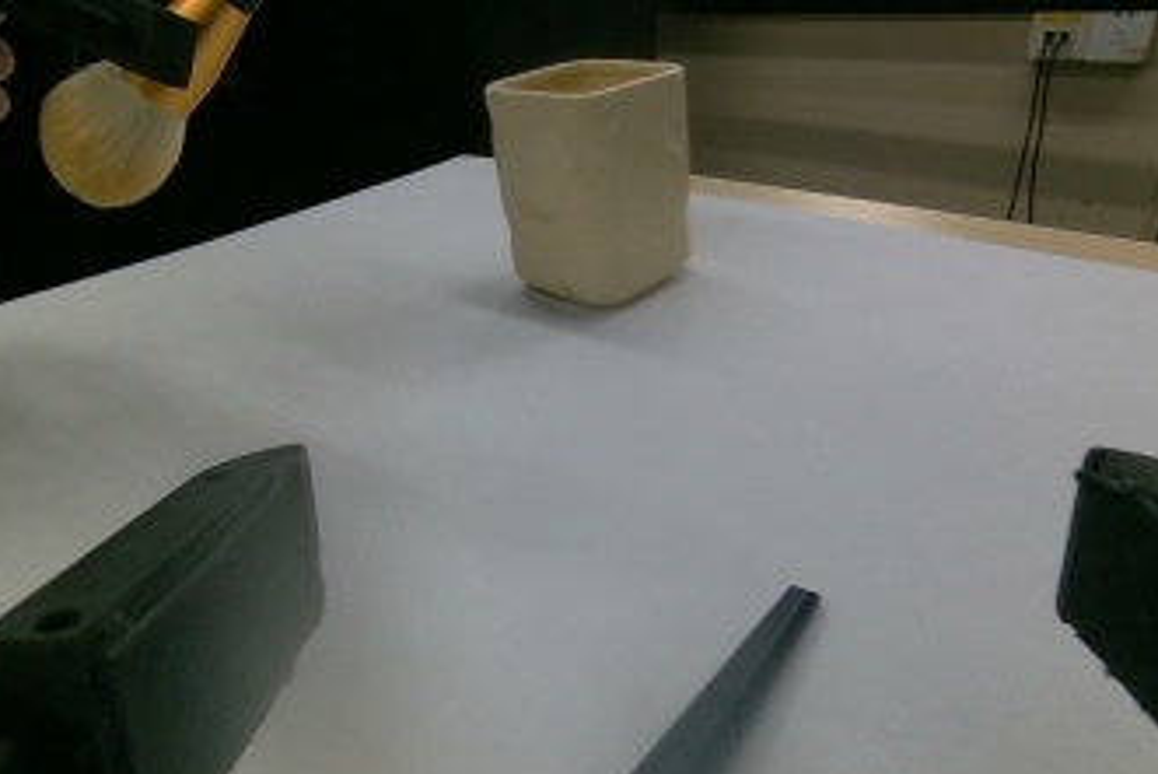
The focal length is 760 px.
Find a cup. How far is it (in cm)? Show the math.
Pixel: (592, 176)
Edge pixels: (502, 183), (687, 183)
Apparent size = 687 - 502 = 185 px
Physical size ≈ 9.5 cm
Distance = focal length · physical size / apparent size = 760 · 9.5 / 185 = 39.0 cm
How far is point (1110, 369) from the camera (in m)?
0.31
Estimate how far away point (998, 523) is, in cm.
24.1
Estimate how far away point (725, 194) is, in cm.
60.7
